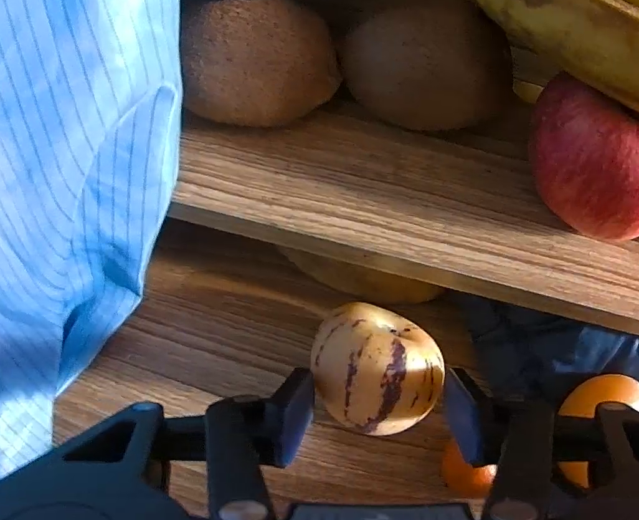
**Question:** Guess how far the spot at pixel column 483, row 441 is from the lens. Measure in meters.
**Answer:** 0.094 m

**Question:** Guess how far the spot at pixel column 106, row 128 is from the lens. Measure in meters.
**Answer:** 0.113 m

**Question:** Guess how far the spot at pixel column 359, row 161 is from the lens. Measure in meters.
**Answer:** 0.164 m

